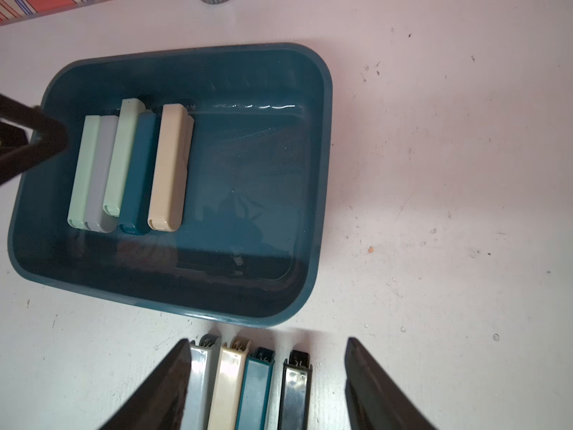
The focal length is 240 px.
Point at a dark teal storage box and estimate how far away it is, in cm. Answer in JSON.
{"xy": [232, 269], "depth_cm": 28.1}
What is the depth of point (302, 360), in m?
0.241
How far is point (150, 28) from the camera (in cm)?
37.3
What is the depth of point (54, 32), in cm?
42.3
